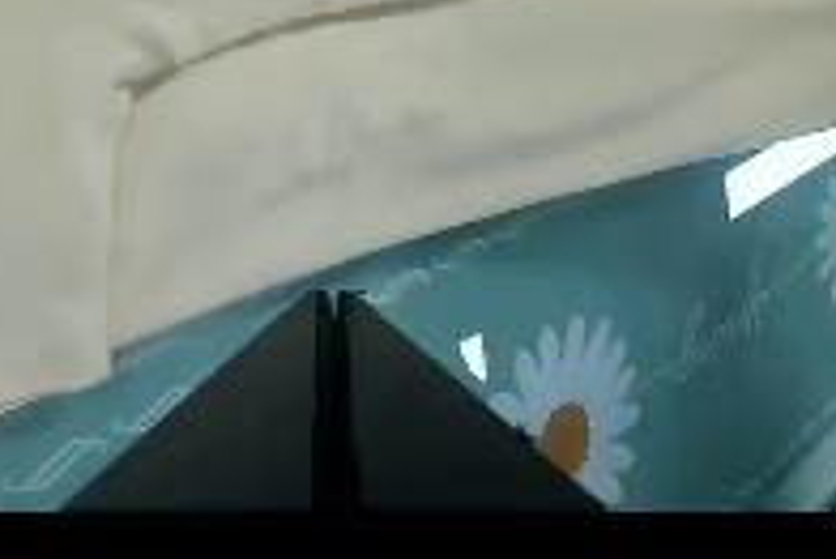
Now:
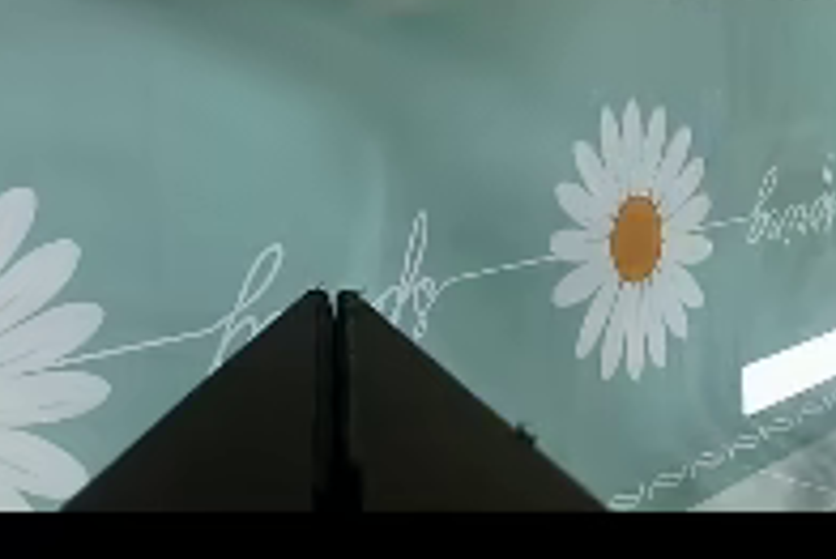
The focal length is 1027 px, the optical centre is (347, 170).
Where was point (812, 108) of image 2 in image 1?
[735, 226]
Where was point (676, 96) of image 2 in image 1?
[593, 296]
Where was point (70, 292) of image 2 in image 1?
out of view
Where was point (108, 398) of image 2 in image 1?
out of view
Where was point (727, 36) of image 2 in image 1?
[642, 210]
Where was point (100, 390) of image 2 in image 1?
out of view
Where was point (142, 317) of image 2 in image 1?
out of view
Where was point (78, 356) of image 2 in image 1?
out of view
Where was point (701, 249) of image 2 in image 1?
[629, 417]
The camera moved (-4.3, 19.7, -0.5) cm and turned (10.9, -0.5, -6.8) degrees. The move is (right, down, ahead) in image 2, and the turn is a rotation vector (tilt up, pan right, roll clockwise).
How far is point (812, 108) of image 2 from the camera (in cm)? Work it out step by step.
In image 1: (735, 226)
Lens distortion: small
Corrected for the turn = (735, 226) rotated by (-10.9, 0.5, 6.8) degrees = (737, 475)
Disparity in y = 475 − 108 = 367 px
Pixels from centre = 475 − 170 = 305 px
Depth = (focal length × move down − pixels from centre × move ahead) ÷ disparity = (1027 × 19.7 − 305 × (-0.5)) ÷ 367 = (20231.9 − (-152.5)) ÷ 367 = 20384.4 ÷ 367 = 55.5 cm
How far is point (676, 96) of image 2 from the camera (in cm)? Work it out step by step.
In image 1: (593, 296)
Lens distortion: small
Corrected for the turn = (593, 296) rotated by (-10.9, 0.5, 6.8) degrees = (585, 533)
Disparity in y = 533 − 96 = 437 px
Pixels from centre = 533 − 170 = 363 px
Depth = (focal length × move down − pixels from centre × move ahead) ÷ disparity = (1027 × 19.7 − 363 × (-0.5)) ÷ 437 = (20231.9 − (-181.5)) ÷ 437 = 20413.4 ÷ 437 = 46.7 cm
